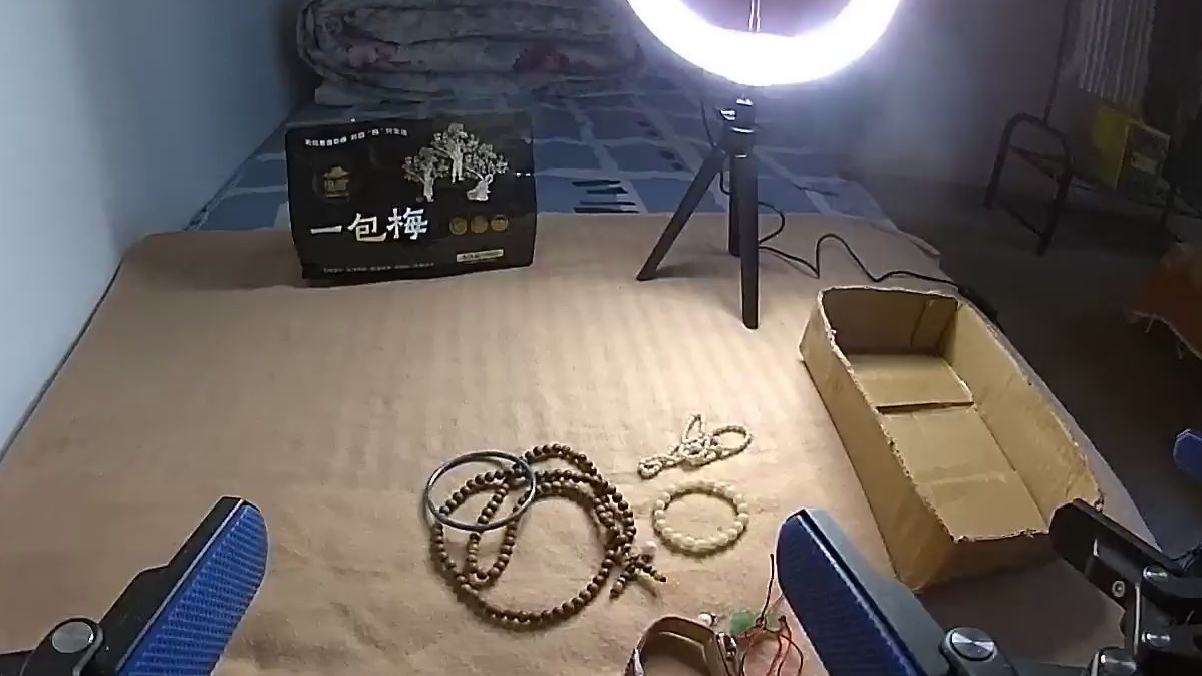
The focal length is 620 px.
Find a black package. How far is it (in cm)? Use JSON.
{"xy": [387, 199], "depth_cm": 57.0}
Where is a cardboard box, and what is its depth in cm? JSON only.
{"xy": [966, 461], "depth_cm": 38.3}
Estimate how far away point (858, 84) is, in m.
1.678
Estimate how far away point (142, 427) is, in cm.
42.5
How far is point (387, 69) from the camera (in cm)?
115.6
